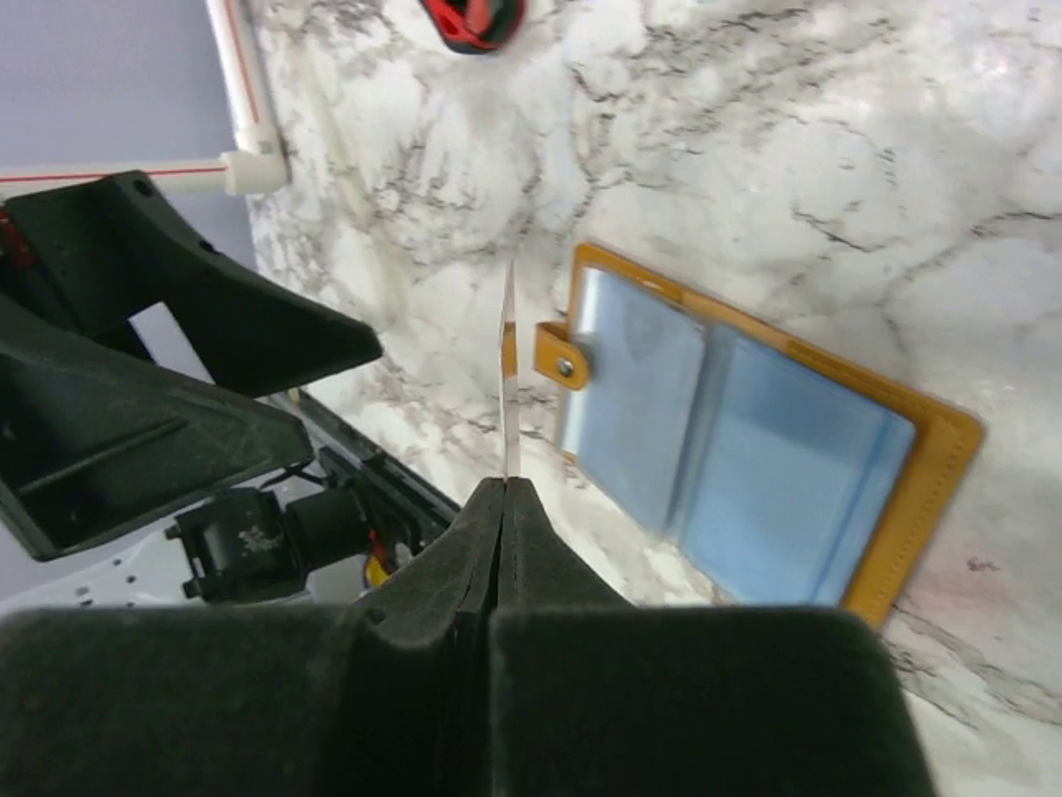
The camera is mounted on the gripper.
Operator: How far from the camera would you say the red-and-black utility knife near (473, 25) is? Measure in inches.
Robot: Maybe 10.6 inches.
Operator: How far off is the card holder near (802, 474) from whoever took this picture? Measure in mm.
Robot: That's 203 millimeters.
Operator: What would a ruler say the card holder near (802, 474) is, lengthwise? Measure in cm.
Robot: I'd guess 16.6 centimeters.
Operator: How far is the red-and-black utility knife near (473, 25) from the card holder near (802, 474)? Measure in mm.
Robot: roughly 220 millimeters
